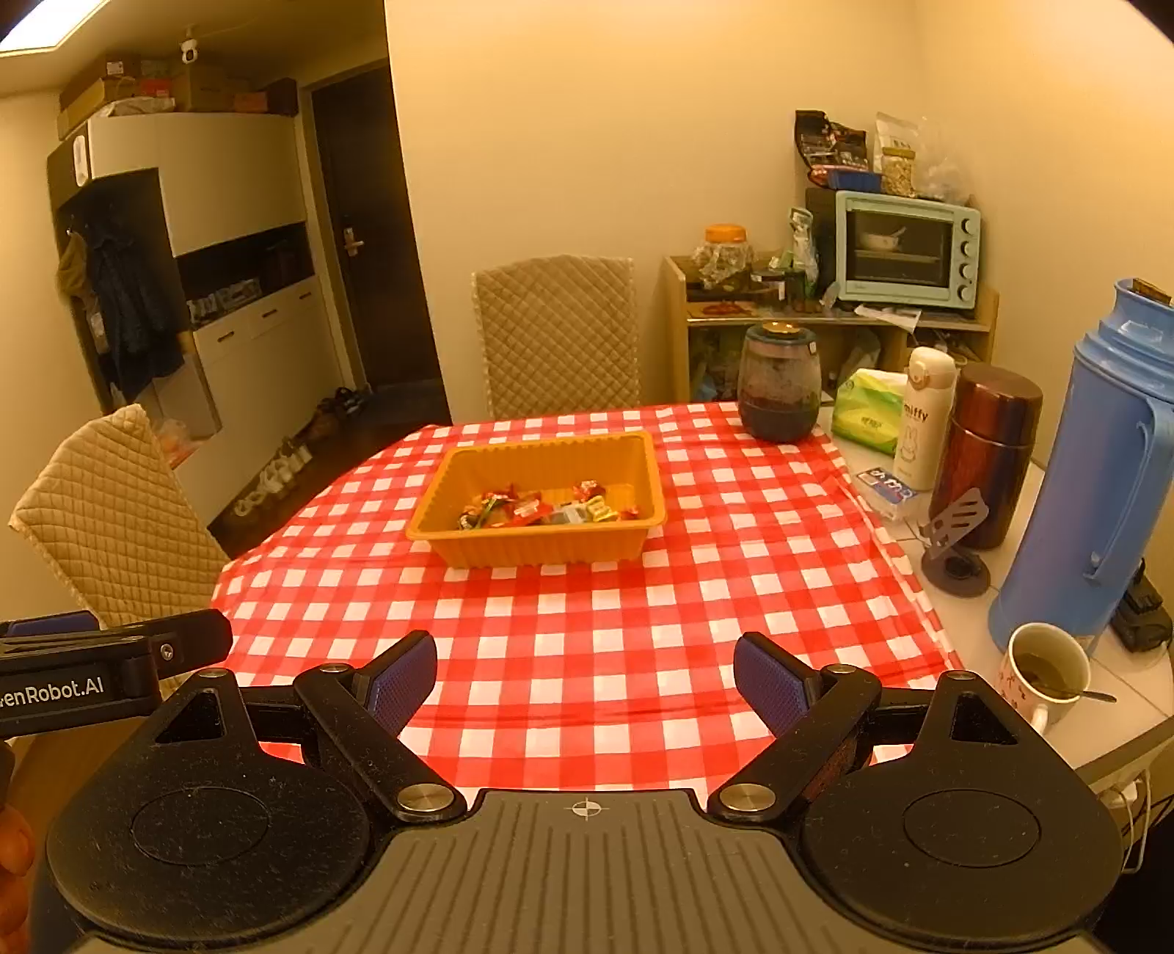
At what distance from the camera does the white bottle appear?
about 56.5 centimeters
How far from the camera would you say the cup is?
about 34.7 centimeters
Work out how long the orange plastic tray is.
about 28.0 centimeters
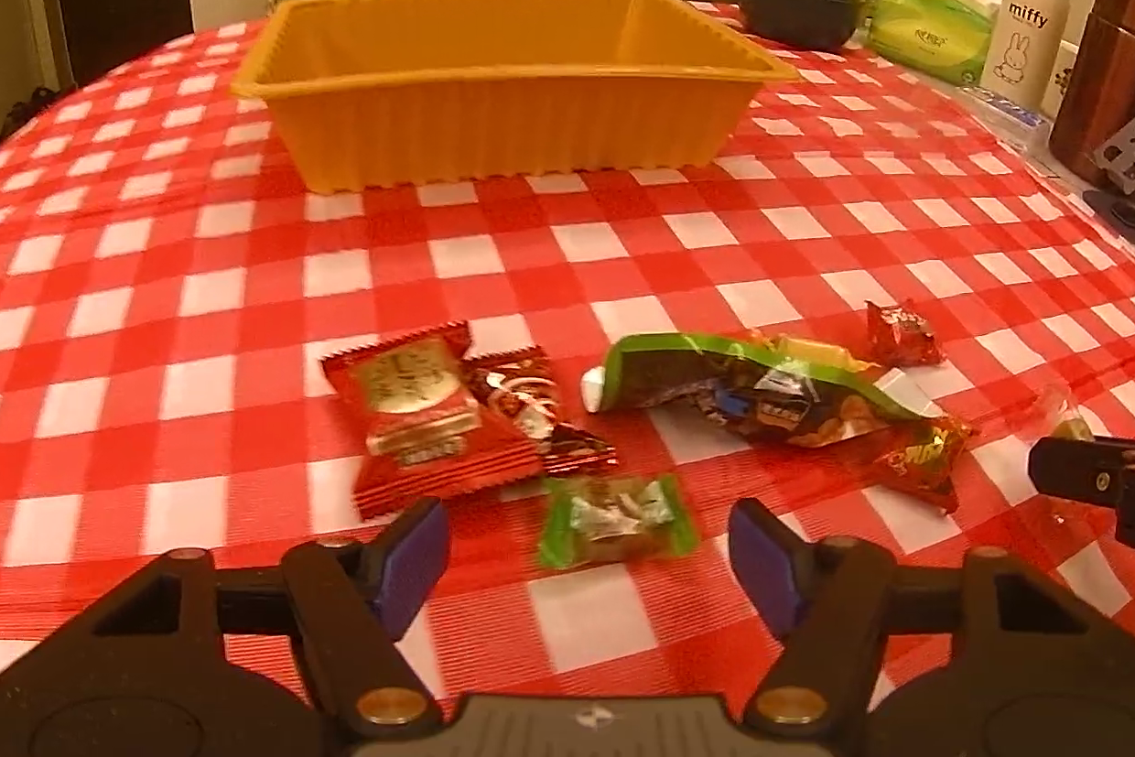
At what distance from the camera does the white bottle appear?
about 48.6 centimeters
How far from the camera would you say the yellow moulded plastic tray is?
about 27.2 centimeters
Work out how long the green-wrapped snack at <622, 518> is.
about 3.9 centimeters
